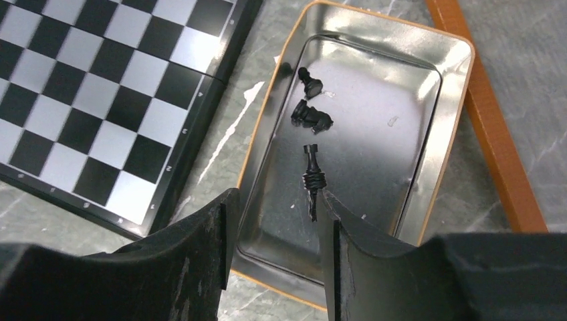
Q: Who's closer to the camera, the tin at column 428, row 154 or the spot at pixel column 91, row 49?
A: The tin at column 428, row 154, by the look of it.
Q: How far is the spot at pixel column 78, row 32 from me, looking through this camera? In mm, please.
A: 246 millimeters from the camera.
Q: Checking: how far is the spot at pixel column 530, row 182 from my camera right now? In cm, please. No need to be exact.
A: Depth: 22 centimeters.
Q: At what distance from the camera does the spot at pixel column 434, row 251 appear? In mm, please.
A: Estimated at 36 millimeters.
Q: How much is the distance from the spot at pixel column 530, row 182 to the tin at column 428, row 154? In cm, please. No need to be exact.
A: Somewhere around 8 centimeters.
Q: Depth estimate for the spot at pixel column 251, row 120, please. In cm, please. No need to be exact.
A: It's roughly 24 centimeters from the lens.
